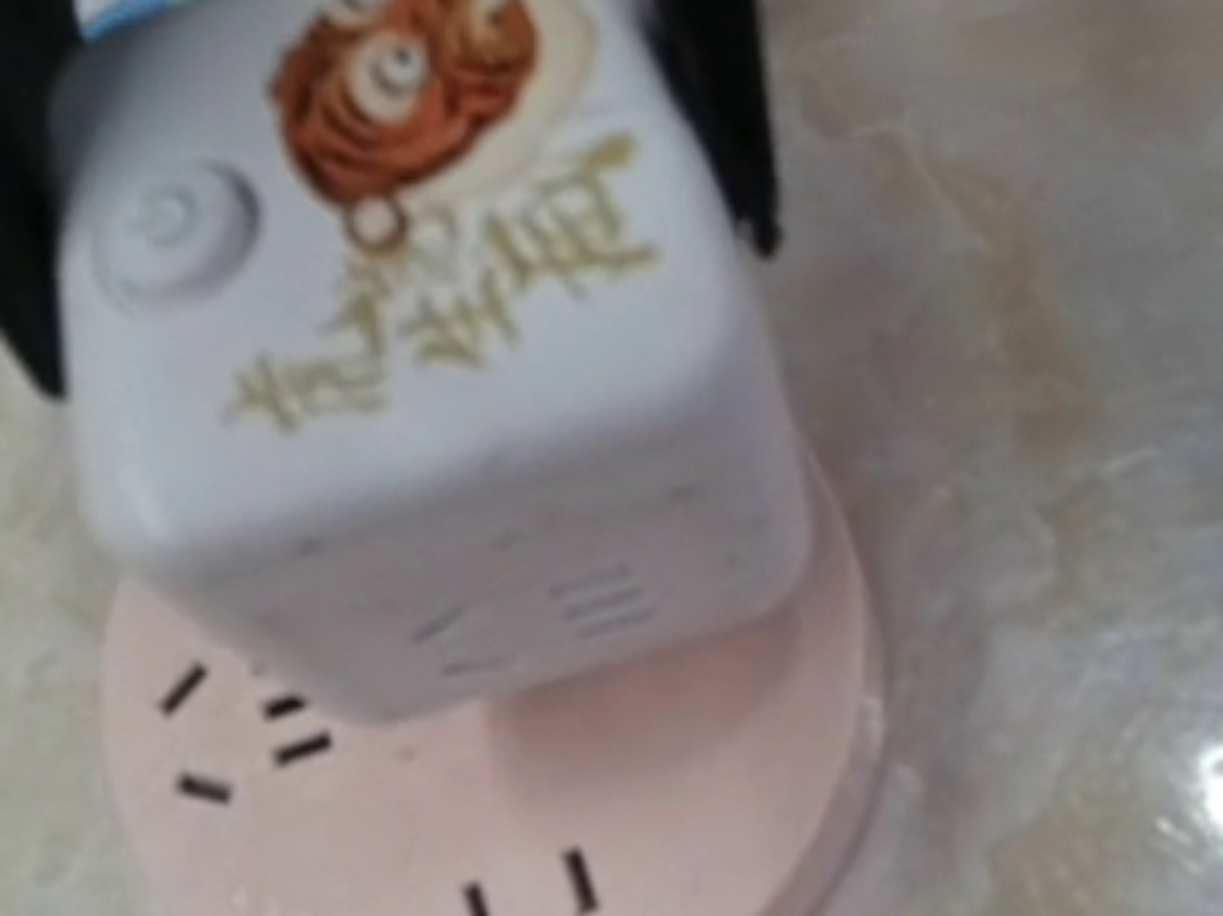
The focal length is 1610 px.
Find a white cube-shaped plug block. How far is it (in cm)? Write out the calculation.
Pixel: (428, 377)
Endpoints: (74, 429), (727, 220)
Apparent size = sqrt((727 - 74)^2 + (429 - 220)^2) = 686 px
True size ≈ 5.5 cm
Distance = focal length * true size / apparent size = 1610 * 5.5 / 686 = 12.9 cm
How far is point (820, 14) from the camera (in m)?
0.258
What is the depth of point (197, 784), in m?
0.199
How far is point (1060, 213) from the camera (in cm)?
23.2
